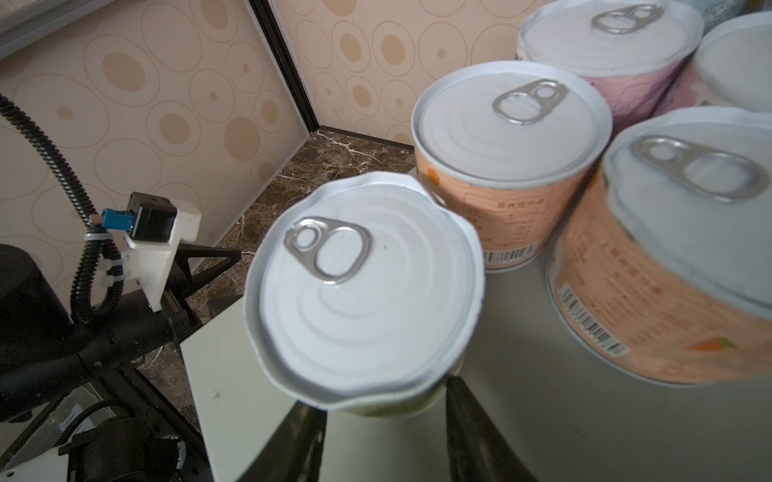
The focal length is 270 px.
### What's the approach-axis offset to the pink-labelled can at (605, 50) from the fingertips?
around 0.084 metres

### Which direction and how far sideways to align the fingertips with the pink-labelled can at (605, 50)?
right: 0.103 metres

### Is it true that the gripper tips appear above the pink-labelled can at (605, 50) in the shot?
no

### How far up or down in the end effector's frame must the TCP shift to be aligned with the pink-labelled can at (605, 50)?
up: 0.104 metres

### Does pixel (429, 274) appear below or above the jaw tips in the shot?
above

